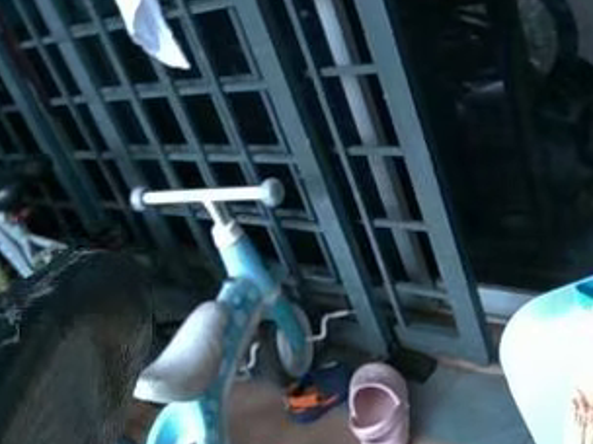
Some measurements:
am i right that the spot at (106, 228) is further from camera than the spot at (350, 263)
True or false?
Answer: true
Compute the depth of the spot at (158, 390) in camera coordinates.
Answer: 3.7 feet
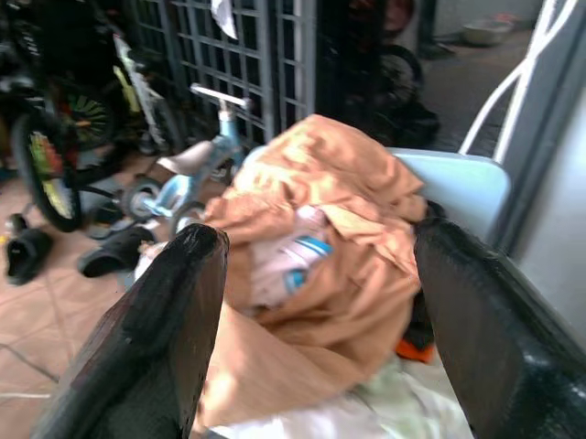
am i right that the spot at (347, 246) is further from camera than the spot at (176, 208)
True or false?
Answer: false
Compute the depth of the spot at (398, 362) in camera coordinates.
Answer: 1.0 feet
